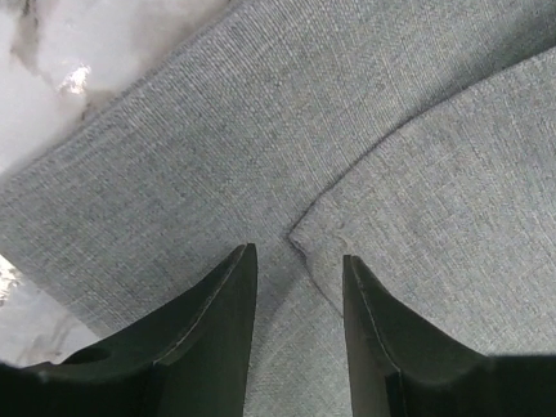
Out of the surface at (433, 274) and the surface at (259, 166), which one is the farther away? The surface at (433, 274)
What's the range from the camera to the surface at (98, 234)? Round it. Roughly 6 in
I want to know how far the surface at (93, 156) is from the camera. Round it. Roughly 6 in
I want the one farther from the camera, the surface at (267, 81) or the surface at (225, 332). The surface at (267, 81)
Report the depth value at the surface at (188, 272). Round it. Roughly 6 in
